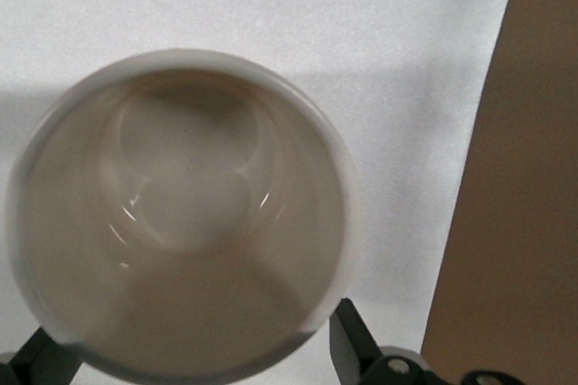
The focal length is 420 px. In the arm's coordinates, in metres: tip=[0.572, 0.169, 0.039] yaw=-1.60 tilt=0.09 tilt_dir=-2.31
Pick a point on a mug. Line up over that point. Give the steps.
Mug: pixel (181, 218)
Where the gripper would land: (207, 305)
Offset right in the image ≈ -0.010 m
Offset up in the image ≈ 0.028 m
Image right, in the arm's axes = (cos(yaw), sin(yaw)) = (cos(-1.60), sin(-1.60)) = (-0.029, -1.000)
Image up, in the arm's axes = (-sin(yaw), cos(yaw)) = (1.000, -0.029)
Move = offset right * image right + offset up * image up = -0.010 * (-0.029, -1.000) + 0.028 * (1.000, -0.029) = (0.028, 0.009) m
New position = tip + move = (0.572, 0.169) + (0.028, 0.009) = (0.600, 0.178) m
Distance to move = sqrt(0.028^2 + 0.009^2) = 0.029 m
Lined up already (within 0.02 m)? 0.029 >= 0.02, so no
